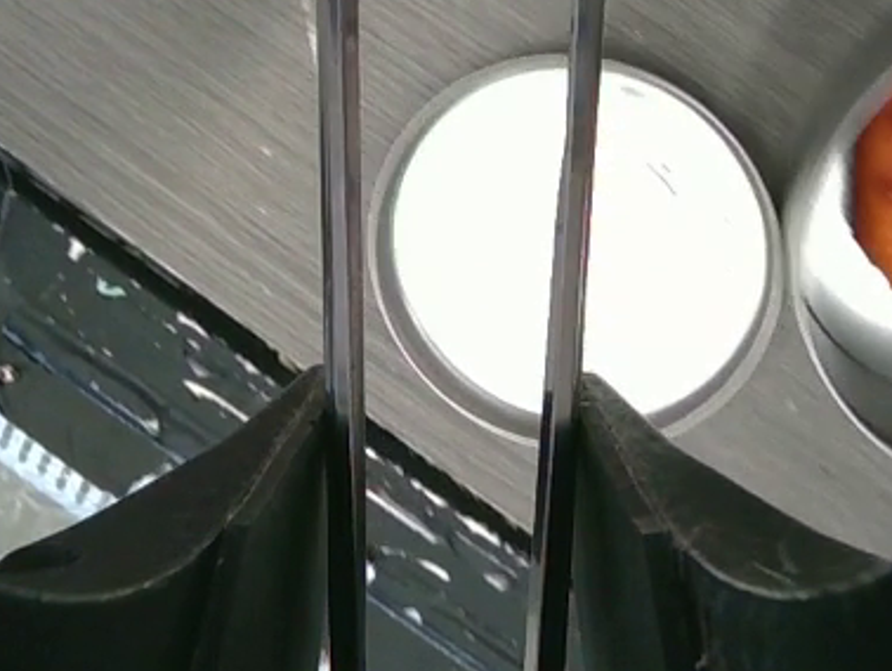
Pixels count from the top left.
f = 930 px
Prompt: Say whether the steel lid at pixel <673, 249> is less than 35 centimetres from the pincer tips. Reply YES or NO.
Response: YES

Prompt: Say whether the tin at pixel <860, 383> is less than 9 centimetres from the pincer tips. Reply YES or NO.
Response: NO

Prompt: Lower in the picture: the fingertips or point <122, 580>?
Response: point <122, 580>

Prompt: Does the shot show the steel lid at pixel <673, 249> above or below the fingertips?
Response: above

